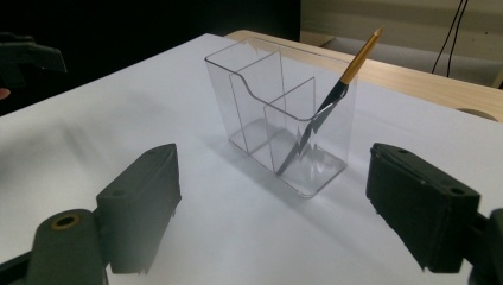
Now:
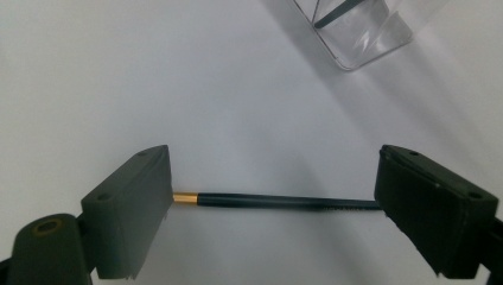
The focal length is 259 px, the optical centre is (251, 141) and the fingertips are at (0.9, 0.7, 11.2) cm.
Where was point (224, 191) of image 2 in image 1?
out of view
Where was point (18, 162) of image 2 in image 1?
out of view
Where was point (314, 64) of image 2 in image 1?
[284, 199]
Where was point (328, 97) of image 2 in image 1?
[301, 220]
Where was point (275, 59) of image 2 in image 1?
[254, 203]
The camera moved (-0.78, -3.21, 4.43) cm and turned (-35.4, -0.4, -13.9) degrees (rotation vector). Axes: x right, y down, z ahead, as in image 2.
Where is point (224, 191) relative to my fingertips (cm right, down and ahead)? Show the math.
Same point in image 1: out of view, so can't triangulate
Estimated depth ≈ 15.4 cm
Right of the camera = (x - centre x) * depth / focal length = (224 - 251) * 15.4 / 259 = -1.6 cm
Down from the camera = (y - centre y) * depth / focal length = (191 - 141) * 15.4 / 259 = 3.0 cm
Offset = (right, down, depth) - fingertips = (-1.6, 3.0, 15.4) - (0.9, 0.7, 11.2) = (-2.5, 2.3, 4.2) cm
Is that point where the fingertips would close? no
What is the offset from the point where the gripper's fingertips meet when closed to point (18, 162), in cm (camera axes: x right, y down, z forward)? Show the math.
Same point in image 1: out of view, so can't triangulate
Estimated depth ≈ 16.3 cm
Right of the camera = (x - centre x) * depth / focal length = (18 - 251) * 16.3 / 259 = -14.7 cm
Down from the camera = (y - centre y) * depth / focal length = (162 - 141) * 16.3 / 259 = 1.3 cm
Offset = (right, down, depth) - fingertips = (-14.7, 1.3, 16.3) - (0.9, 0.7, 11.2) = (-15.6, 0.6, 5.1) cm
Is that point where the fingertips would close? no
